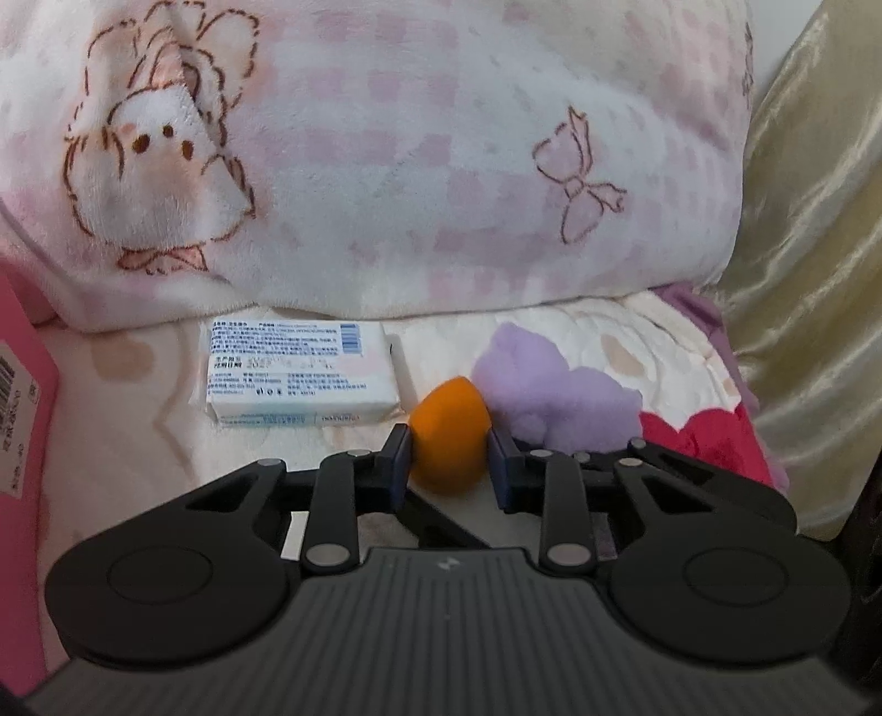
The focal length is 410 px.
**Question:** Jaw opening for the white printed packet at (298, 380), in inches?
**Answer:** Close to 1.8 inches.

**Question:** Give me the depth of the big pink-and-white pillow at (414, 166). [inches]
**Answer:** The big pink-and-white pillow at (414, 166) sits about 6.7 inches away.

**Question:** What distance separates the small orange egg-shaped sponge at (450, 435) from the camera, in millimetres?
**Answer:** Approximately 147 millimetres.

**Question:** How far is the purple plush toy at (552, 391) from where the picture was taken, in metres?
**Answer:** About 0.174 metres from the camera.

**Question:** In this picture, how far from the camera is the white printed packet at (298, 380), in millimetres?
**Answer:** About 154 millimetres.

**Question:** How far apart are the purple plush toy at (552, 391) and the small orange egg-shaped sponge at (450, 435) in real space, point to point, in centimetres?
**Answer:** Around 5.3 centimetres, point to point.

